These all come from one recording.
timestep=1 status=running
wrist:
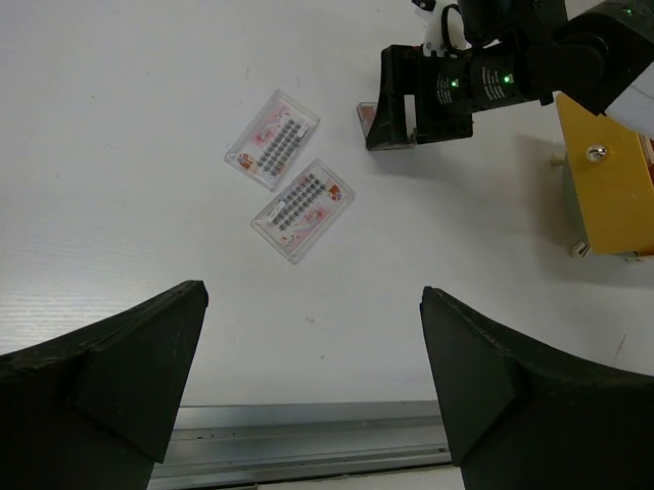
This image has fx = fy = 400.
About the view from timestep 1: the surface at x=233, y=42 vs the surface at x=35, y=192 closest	surface at x=35, y=192
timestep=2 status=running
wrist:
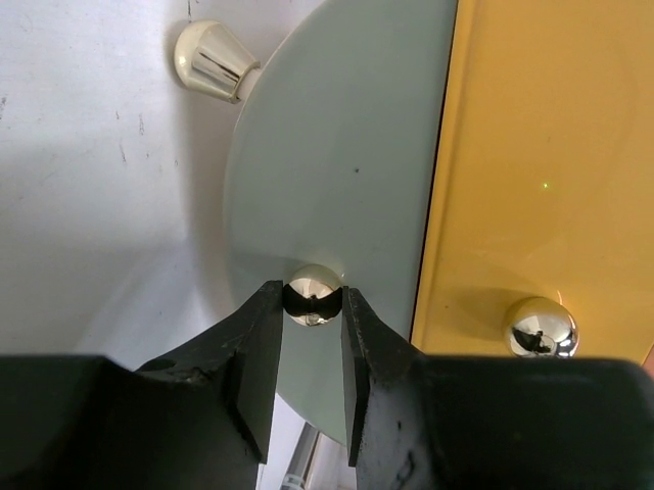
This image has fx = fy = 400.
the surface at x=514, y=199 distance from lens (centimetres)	11.9
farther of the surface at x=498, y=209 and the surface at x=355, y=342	surface at x=498, y=209
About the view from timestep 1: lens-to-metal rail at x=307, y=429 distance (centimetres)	39.7
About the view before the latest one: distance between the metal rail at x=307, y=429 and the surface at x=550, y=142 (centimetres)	58.4
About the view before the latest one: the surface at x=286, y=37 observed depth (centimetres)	51.7
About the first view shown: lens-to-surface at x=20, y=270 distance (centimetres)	34.1
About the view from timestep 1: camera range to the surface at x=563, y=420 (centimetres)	6.1
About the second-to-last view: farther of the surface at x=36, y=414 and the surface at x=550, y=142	surface at x=550, y=142
